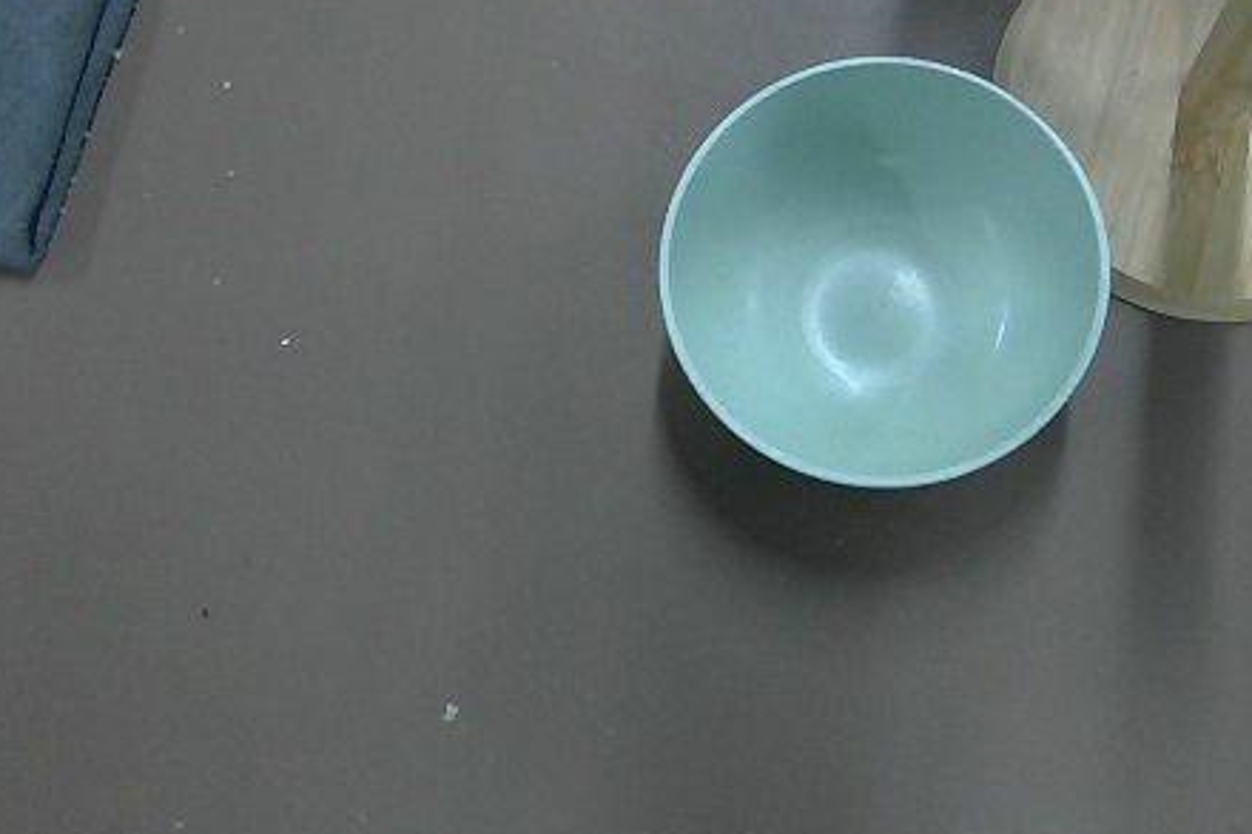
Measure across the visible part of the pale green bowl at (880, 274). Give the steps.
Physical size ≈ 13.5 cm
Opposite edges: (658, 273), (1108, 273)
Size in the image = 1108 - 658 = 450 px
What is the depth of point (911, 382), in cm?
43.2
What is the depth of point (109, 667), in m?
0.429
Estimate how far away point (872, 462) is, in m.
0.400
